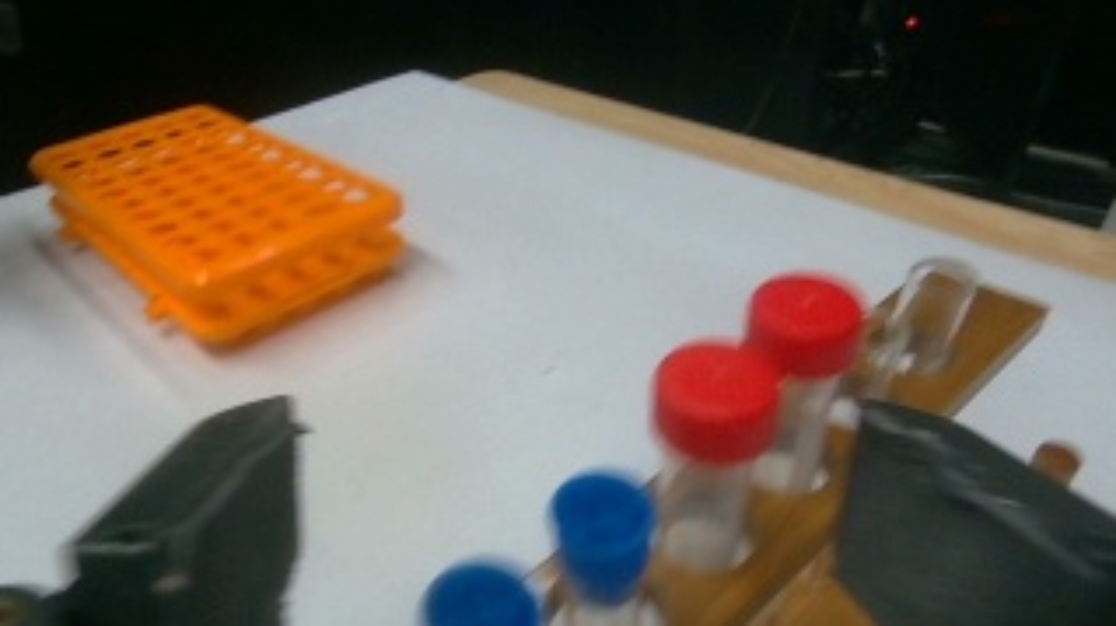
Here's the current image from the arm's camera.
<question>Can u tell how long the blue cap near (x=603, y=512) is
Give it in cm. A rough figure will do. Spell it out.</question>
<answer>Two centimetres</answer>
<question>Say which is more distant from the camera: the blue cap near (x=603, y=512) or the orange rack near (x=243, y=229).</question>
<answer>The orange rack</answer>
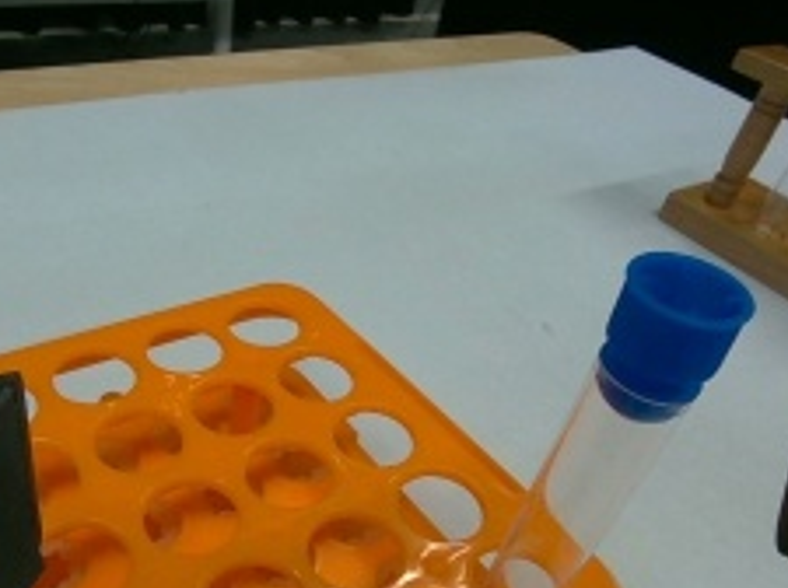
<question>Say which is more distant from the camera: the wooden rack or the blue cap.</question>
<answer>The wooden rack</answer>
